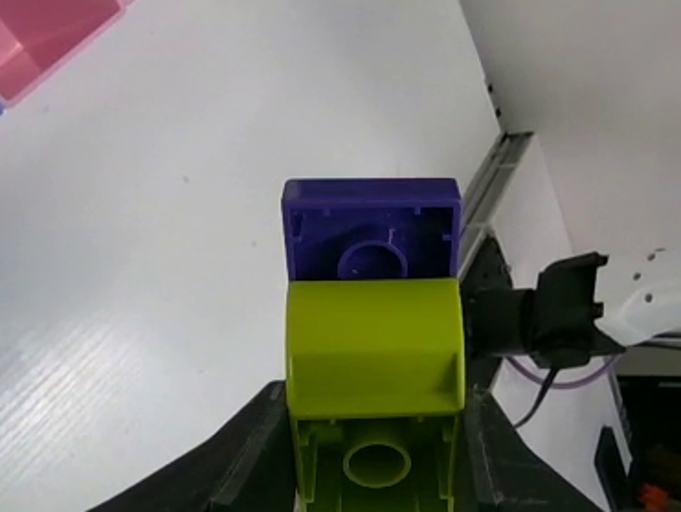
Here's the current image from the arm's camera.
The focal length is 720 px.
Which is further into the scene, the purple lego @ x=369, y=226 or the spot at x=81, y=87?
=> The spot at x=81, y=87.
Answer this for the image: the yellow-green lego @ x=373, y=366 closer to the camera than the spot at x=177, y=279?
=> Yes.
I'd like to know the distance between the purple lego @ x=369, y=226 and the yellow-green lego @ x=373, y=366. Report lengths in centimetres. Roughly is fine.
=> 3 centimetres.
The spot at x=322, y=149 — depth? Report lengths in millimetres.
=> 525 millimetres.
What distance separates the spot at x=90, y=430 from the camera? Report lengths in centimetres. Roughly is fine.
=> 35 centimetres.
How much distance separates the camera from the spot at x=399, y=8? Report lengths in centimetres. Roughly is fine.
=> 63 centimetres.
